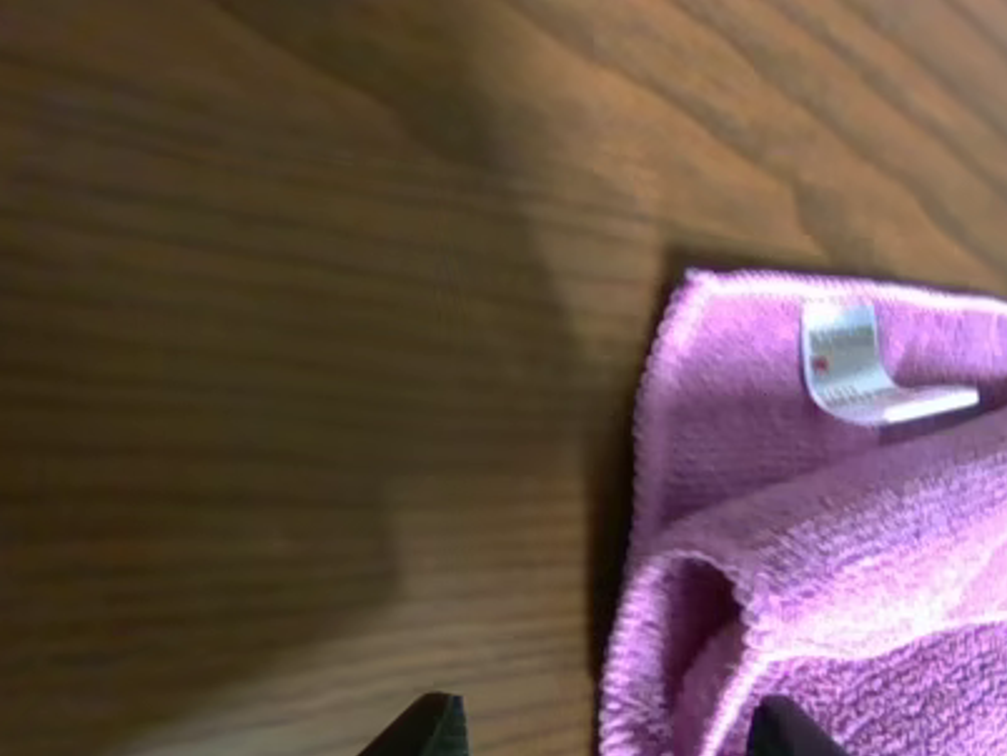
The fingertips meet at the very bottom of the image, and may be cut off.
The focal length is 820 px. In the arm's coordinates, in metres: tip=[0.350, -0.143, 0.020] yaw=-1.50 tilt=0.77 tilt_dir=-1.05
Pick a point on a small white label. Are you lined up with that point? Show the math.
Small white label: at (852, 386)
Where the gripper would land if lowered straight down: (447, 650)
Gap right in the picture ≈ 0.085 m
Gap up in the picture ≈ 0.036 m
Picture right, in the arm's axes = (cos(yaw), sin(yaw)) = (cos(-1.50), sin(-1.50)) = (0.071, -0.997)
Picture up, in the arm's axes = (-sin(yaw), cos(yaw)) = (0.997, 0.071)
Move = gap right * picture right + gap up * picture up = 0.085 * (0.071, -0.997) + 0.036 * (0.997, 0.071) = (0.042, -0.082) m
New position = tip + move = (0.350, -0.143) + (0.042, -0.082) = (0.392, -0.225) m
Length of the move = sqrt(0.042^2 + (-0.082)^2) = 0.092 m
Lined up (within 0.02 m)? 0.092 >= 0.02, so no
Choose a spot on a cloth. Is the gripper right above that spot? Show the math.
Cloth: at (940, 572)
Where the gripper would land if lowered straight down: (447, 650)
Gap right in the picture ≈ 0.081 m
Gap up in the picture ≈ 0.003 m
Picture right, in the arm's axes = (cos(yaw), sin(yaw)) = (cos(-1.50), sin(-1.50)) = (0.071, -0.997)
Picture up, in the arm's axes = (-sin(yaw), cos(yaw)) = (0.997, 0.071)
Move = gap right * picture right + gap up * picture up = 0.081 * (0.071, -0.997) + 0.003 * (0.997, 0.071) = (0.009, -0.081) m
New position = tip + move = (0.350, -0.143) + (0.009, -0.081) = (0.359, -0.224) m
Length of the move = sqrt(0.009^2 + (-0.081)^2) = 0.081 m
Lined up (within 0.02 m)? 0.081 >= 0.02, so no
